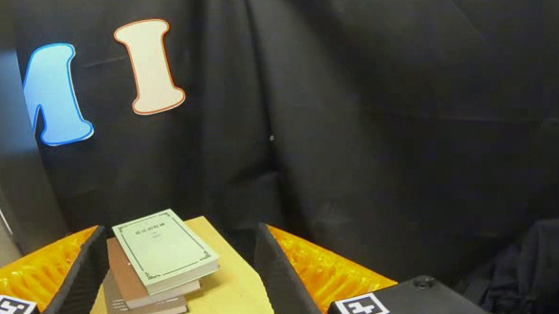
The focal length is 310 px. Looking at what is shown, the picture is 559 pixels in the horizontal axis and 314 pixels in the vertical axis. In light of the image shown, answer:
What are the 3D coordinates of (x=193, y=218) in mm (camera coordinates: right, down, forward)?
(-287, 251, 1020)

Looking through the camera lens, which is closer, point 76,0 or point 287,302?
point 287,302

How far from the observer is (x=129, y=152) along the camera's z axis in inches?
32.57

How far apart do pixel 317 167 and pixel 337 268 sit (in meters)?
0.85

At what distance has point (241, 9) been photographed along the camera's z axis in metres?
0.90

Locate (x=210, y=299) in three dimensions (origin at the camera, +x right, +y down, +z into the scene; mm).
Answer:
(-123, 364, 603)

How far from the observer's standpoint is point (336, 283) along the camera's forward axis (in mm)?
108

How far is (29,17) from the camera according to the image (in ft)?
1.67

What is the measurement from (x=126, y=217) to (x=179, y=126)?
1.250 feet

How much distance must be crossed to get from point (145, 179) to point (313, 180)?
0.53 metres

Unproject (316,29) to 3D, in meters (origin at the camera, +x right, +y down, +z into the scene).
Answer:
(0.129, -0.406, 0.821)

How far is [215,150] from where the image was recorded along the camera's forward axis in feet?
3.19

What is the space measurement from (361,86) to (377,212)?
41.5 cm

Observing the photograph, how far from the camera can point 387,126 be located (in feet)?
2.64

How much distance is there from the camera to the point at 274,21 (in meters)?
0.87

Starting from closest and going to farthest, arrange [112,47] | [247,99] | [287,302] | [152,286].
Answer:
[287,302], [152,286], [112,47], [247,99]

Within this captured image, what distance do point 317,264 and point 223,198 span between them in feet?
3.08

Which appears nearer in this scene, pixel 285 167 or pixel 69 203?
pixel 69 203

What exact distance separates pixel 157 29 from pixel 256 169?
0.61 metres

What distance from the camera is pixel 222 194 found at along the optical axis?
1.02 metres

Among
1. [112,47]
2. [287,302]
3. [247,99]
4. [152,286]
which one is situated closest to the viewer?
[287,302]

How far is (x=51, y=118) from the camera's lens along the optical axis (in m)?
0.62
